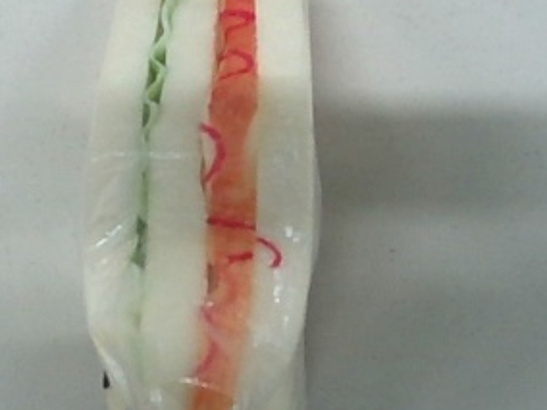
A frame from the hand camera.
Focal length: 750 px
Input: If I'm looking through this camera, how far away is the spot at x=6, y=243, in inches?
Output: 9 inches
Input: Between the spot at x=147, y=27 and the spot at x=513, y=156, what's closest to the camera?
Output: The spot at x=147, y=27
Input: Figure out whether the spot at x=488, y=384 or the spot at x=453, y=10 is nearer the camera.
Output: The spot at x=453, y=10
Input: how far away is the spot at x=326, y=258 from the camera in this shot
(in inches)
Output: 9 inches
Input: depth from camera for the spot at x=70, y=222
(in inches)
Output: 9 inches
